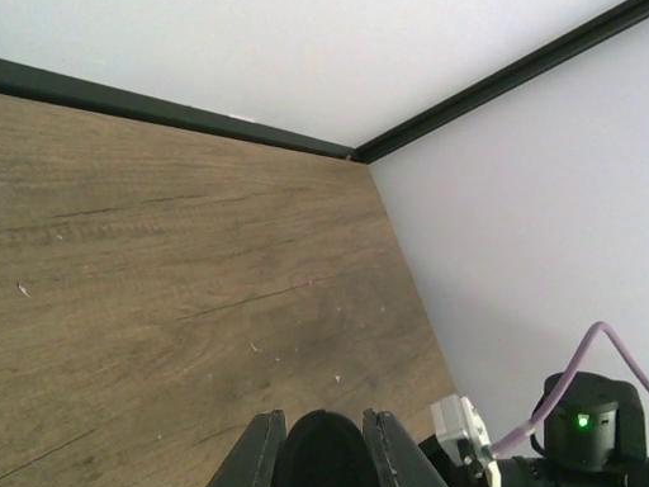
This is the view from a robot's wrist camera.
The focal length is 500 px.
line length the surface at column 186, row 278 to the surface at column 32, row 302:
13 cm
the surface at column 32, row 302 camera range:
28 cm
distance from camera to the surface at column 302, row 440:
8 cm
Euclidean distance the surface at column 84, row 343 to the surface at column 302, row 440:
27 cm
